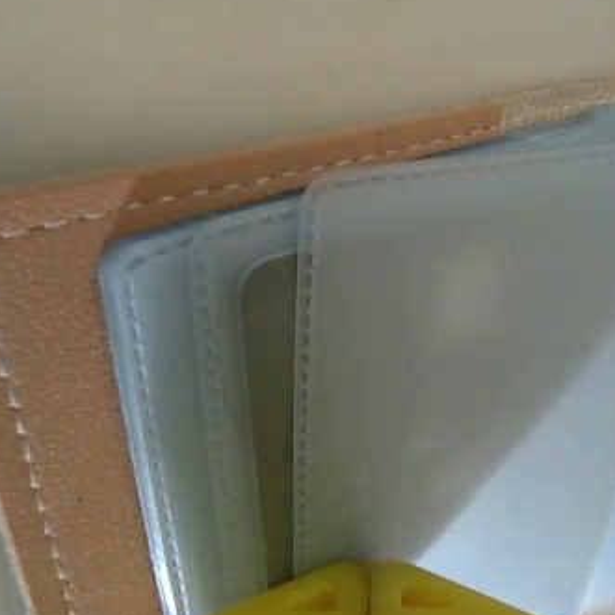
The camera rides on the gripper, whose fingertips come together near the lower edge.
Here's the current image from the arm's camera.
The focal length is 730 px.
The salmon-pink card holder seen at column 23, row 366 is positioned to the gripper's left.
